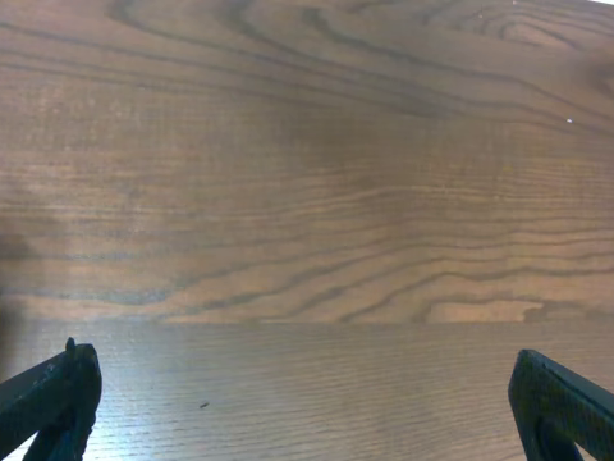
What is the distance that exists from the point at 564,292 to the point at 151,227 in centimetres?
39.2

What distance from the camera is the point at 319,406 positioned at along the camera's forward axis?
0.341 meters

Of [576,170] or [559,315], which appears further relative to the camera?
[576,170]

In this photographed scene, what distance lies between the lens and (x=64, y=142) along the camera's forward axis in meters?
0.324

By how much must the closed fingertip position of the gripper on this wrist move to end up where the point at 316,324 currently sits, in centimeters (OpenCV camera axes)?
(0.9, 4.5, 25.5)

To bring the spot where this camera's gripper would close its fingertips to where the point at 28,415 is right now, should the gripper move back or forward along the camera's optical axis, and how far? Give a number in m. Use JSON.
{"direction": "back", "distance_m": 0.023}

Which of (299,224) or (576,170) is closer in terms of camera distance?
(299,224)

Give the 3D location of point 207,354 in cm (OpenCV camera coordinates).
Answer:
(-7.8, 9.8, 32.7)

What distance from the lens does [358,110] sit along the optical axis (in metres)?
0.384

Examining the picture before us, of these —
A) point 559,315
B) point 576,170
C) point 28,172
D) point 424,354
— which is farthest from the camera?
point 576,170

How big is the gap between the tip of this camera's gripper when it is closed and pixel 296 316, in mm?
255

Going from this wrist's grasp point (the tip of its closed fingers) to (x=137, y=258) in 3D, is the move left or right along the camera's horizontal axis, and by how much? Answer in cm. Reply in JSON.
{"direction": "left", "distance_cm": 13.3}

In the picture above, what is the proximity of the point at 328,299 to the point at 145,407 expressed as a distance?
16.5cm

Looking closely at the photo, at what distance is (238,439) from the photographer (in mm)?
324

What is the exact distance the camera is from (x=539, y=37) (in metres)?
0.443

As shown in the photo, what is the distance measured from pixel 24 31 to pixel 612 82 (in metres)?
0.581

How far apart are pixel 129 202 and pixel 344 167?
0.184m

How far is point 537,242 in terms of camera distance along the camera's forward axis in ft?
1.344

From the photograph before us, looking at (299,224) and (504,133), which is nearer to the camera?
(299,224)

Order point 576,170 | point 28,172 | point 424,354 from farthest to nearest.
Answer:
point 576,170, point 424,354, point 28,172

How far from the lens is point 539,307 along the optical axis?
0.400m

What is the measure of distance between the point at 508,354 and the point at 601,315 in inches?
4.57

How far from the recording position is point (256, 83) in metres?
0.366

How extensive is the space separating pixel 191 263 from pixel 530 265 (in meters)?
0.319

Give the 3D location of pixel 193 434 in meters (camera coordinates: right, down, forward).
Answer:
(-0.087, 0.157, 0.317)

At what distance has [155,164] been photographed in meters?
0.338

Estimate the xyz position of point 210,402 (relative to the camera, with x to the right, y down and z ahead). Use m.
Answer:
(-0.076, 0.134, 0.323)
